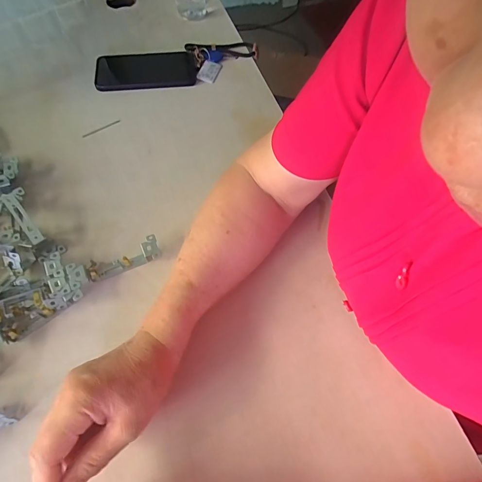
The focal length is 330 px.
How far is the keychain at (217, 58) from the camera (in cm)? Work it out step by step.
Edge pixels: (185, 50), (258, 48)
Physical size: about 12.8 cm
Size in pixels = sqrt((258 - 185)^2 + (50 - 48)^2) = 73 px
Distance = focal length * physical size / size in pixels = 330 * 12.8 / 73 = 57.9 cm
